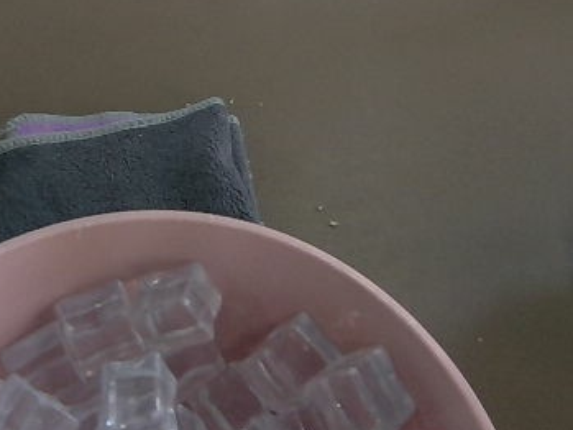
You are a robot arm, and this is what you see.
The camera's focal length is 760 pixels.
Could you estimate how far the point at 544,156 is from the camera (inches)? 15.6 in
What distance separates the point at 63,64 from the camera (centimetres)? 39.7 cm
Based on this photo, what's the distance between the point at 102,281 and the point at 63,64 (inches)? 7.4 in
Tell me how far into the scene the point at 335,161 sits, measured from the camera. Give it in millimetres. 381 mm
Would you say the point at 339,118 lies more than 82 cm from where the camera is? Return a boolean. false
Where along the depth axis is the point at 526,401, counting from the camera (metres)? 0.325 m
